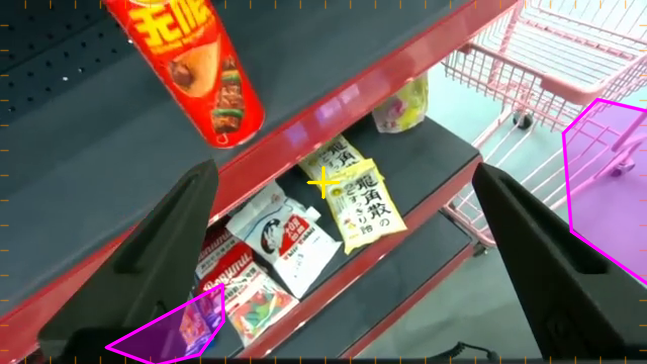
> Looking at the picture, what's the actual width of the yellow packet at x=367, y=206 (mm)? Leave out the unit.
124
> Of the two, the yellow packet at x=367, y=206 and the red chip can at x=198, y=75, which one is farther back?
yellow packet
